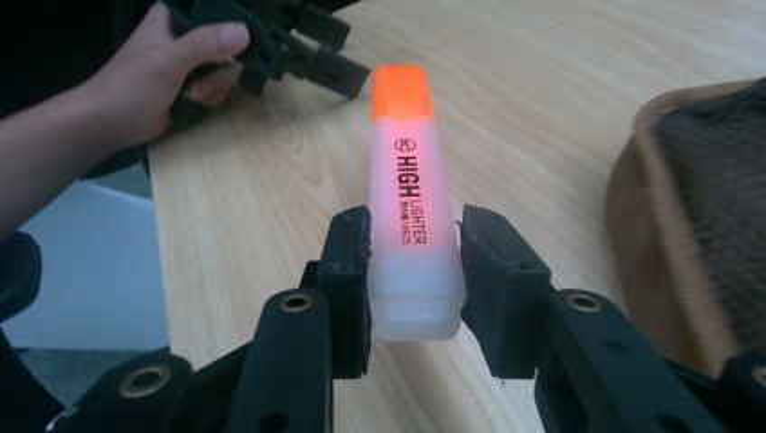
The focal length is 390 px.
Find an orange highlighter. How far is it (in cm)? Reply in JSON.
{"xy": [416, 282], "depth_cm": 9.0}
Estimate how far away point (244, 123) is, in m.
0.295
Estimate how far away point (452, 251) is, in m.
0.096
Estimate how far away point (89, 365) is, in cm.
98.7
